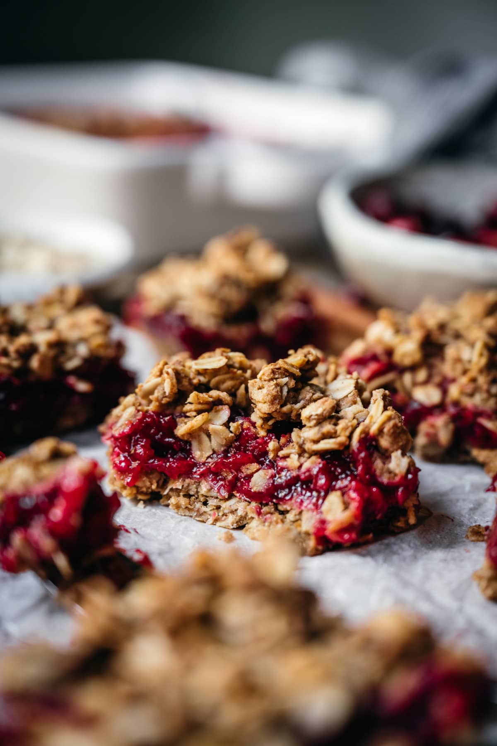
Q1. Checking: how far is the crumb bar cut in half near column 266, row 449 from my camera right now?
A1. Around 24.4 cm.

Q2. Estimate how far from the lens the spot at pixel column 445, row 514 is.
A2. The depth is 25.0 cm.

Q3. distance camera the oat streusel topping near column 266, row 401
A3. 24.1 cm, roughly.

Q4. Looking at this photo, what's the depth of the fruit jam layer near column 279, row 479?
A4. It's roughly 24.2 cm from the lens.

